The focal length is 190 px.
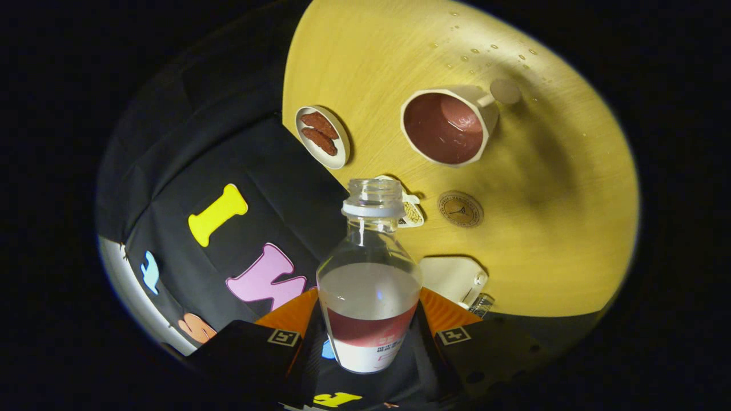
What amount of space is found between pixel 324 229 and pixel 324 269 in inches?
23.30

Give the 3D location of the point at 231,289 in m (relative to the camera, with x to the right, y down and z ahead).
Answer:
(-0.534, 0.335, 0.512)

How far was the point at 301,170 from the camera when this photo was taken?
69.4cm

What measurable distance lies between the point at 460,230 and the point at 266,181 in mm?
687

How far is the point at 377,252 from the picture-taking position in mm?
85

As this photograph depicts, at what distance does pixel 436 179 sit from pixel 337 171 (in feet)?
1.085

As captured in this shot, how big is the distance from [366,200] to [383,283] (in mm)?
43

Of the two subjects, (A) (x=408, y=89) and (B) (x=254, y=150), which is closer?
(A) (x=408, y=89)

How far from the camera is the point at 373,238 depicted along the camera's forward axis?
8.4 cm

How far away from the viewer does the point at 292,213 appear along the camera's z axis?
646 mm

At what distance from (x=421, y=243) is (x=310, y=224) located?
15.44 inches

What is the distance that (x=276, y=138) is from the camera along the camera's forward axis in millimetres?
701

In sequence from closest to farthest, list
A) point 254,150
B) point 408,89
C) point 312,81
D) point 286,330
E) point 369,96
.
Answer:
point 286,330 < point 408,89 < point 369,96 < point 312,81 < point 254,150

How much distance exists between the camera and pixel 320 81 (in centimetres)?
27.4

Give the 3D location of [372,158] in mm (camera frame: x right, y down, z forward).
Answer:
(4, -136, 394)

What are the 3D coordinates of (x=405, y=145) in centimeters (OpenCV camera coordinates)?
(6.1, -13.5, 30.1)

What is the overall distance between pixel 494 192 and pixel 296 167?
68.7 cm

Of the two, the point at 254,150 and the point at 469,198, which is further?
the point at 254,150

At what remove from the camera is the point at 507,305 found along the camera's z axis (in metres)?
0.458

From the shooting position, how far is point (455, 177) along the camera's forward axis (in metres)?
0.279

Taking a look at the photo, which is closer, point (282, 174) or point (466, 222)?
point (466, 222)

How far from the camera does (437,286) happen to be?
351 mm

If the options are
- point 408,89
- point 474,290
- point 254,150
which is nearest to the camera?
point 408,89
